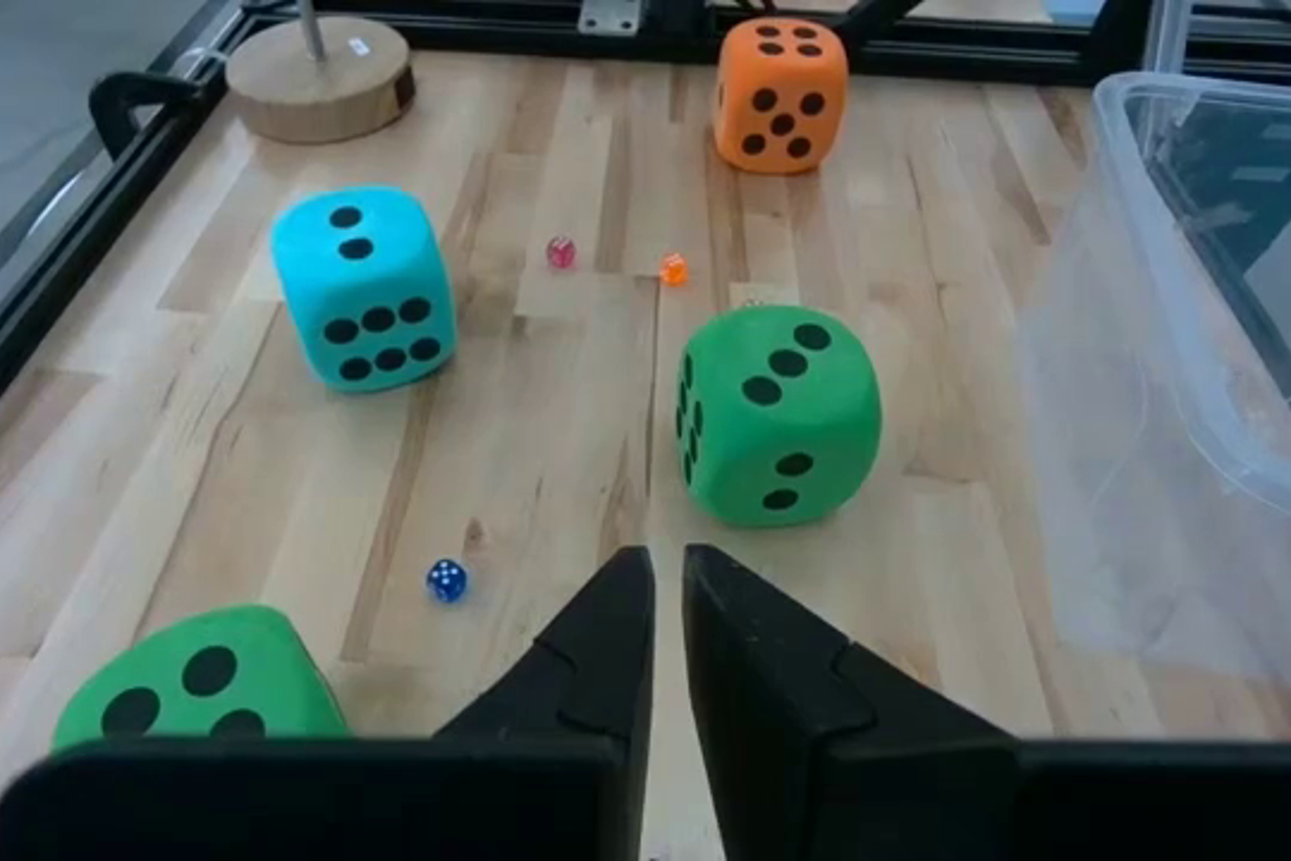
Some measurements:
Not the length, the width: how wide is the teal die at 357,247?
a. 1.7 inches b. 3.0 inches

b. 3.0 inches

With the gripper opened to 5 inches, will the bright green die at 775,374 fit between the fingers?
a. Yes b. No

a. Yes

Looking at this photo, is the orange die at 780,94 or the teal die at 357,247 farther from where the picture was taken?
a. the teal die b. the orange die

b. the orange die

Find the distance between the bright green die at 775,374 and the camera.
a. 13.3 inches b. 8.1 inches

a. 13.3 inches

